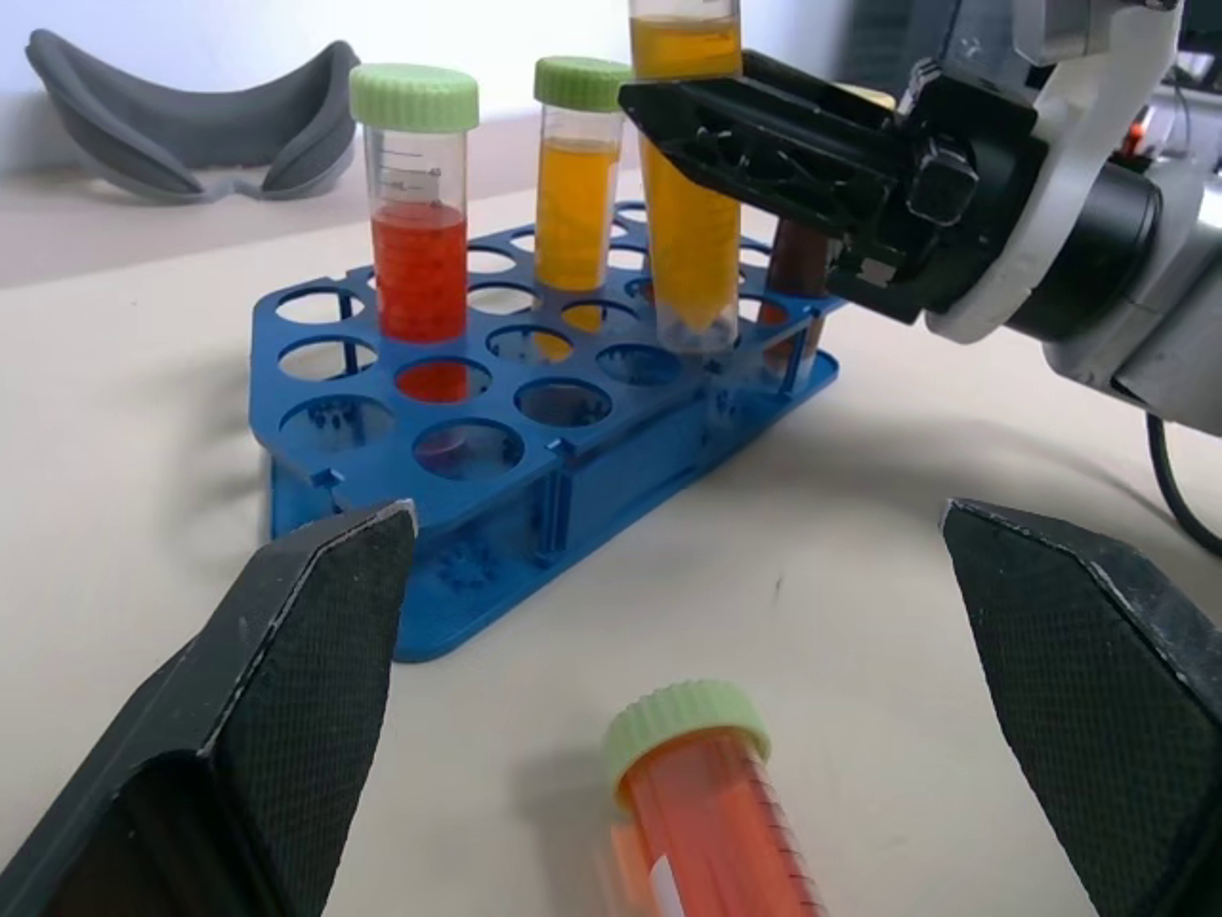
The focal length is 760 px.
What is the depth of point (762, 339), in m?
0.263
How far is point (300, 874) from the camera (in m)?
0.066
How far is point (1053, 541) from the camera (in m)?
0.078
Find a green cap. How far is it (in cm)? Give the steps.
Location: (396, 96)
Opposite edges: (353, 95), (478, 103)
Span in pixels = √((478 - 353)² + (103 - 95)²) = 125 px
True span ≈ 3.2 cm
Depth = focal length × true span / span in pixels = 760 × 3.2 / 125 = 19.5 cm
